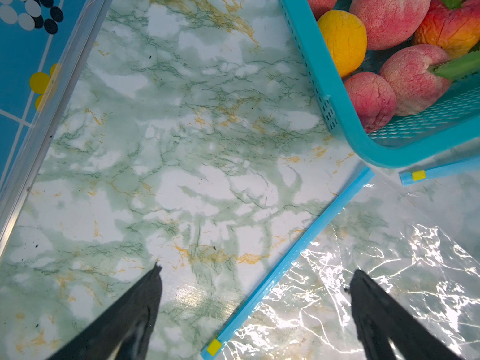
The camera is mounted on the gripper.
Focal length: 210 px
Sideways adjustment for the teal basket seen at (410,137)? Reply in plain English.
Lining my fingers up with the teal basket takes a sideways move of 0.124m to the right.
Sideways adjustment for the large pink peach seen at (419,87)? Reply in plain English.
Lining my fingers up with the large pink peach seen at (419,87) takes a sideways move of 0.161m to the right.
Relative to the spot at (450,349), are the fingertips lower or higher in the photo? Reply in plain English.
In the photo, the fingertips appear higher than the spot at (450,349).
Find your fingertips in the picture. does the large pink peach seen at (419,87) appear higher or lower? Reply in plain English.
The large pink peach seen at (419,87) is higher in the picture.
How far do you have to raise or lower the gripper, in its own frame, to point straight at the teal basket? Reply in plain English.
Looking through the wrist camera, the vertical separation between the gripper's forward line and the teal basket is 0.031m up.
